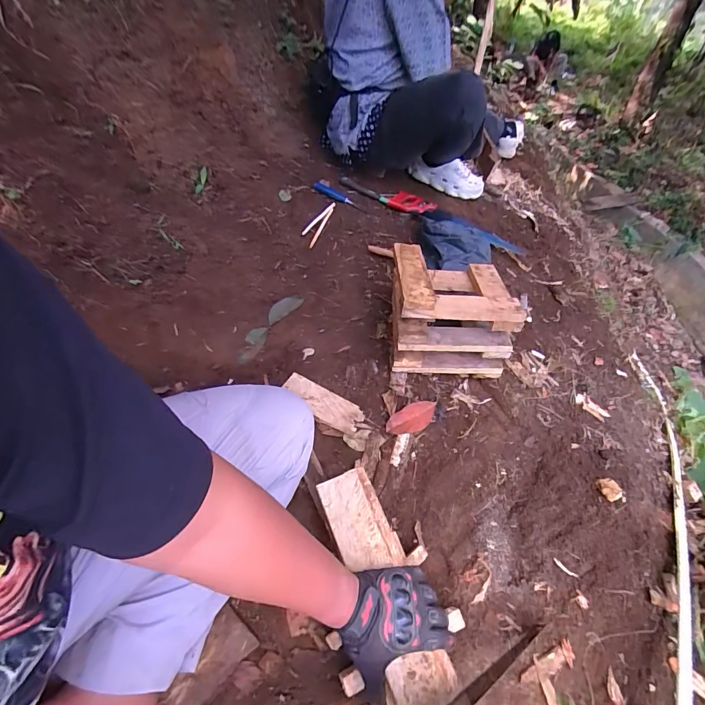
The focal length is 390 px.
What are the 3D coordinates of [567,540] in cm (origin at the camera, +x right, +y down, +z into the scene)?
(39.0, 33.9, 66.3)

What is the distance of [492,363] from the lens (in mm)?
829

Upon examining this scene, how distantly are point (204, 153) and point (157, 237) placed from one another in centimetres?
33.4

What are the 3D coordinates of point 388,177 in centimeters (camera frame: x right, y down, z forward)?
(12.9, -59.0, 138.5)

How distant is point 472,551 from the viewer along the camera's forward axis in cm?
63.2

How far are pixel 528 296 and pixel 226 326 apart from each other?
81.0 centimetres

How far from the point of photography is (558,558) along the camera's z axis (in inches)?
25.23

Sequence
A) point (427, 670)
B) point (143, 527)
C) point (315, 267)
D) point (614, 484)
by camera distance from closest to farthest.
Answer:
point (143, 527) → point (427, 670) → point (614, 484) → point (315, 267)

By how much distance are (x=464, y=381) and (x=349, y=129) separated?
0.873 metres

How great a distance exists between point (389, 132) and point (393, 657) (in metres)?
1.224

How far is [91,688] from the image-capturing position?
44.3 cm

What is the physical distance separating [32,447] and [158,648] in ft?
1.306

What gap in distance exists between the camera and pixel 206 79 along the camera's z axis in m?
1.174

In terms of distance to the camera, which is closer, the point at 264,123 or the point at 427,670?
the point at 427,670

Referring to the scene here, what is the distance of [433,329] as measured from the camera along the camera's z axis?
0.830 meters

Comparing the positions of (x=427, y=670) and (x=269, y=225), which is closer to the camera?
(x=427, y=670)

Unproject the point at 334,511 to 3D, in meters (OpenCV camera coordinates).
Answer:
(-0.023, 0.228, 0.552)

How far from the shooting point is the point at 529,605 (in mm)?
592

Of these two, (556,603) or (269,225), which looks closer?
(556,603)

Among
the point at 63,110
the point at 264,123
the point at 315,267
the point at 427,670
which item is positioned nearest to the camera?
the point at 427,670

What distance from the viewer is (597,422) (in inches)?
34.72

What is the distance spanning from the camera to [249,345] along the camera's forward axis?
865mm

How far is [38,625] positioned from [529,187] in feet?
5.723
